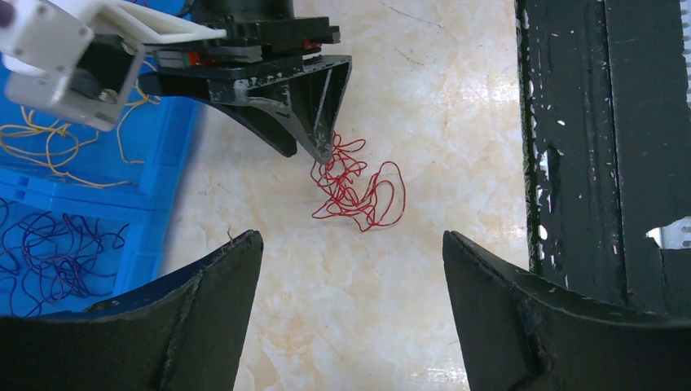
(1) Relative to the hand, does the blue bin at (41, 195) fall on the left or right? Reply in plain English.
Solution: From what I can see, left.
